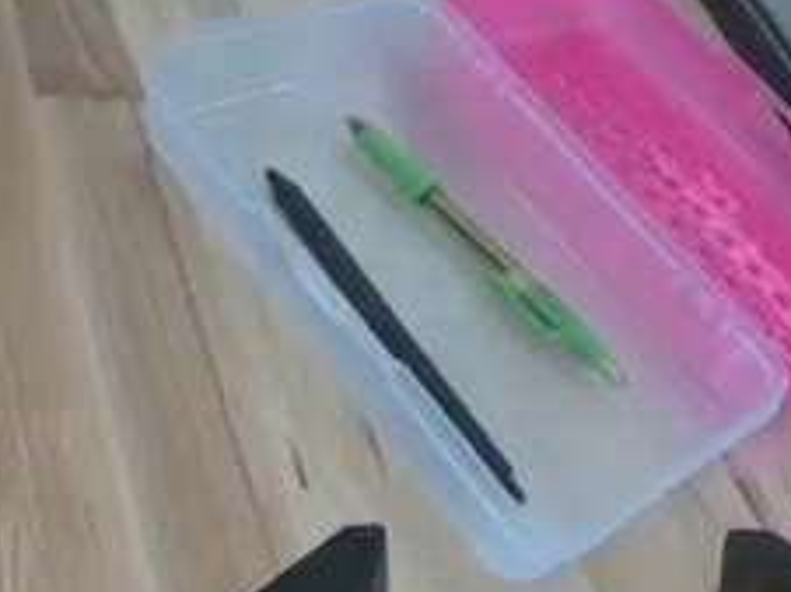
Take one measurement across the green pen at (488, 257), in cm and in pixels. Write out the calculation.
Real span ~ 14.0 cm
Edge pixels: (346, 118), (617, 383)
Span in pixels = sqrt((617 - 346)**2 + (383 - 118)**2) = 379 px
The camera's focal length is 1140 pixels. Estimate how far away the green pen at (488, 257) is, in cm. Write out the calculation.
Distance = focal length * real span / span in pixels = 1140 * 14.0 / 379 = 42.1 cm
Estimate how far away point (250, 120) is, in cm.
41.1
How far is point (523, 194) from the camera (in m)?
0.431
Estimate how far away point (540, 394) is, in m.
0.388
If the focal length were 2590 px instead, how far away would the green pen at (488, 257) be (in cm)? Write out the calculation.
Distance = focal length * real span / span in pixels = 2590 * 14.0 / 379 = 95.7 cm
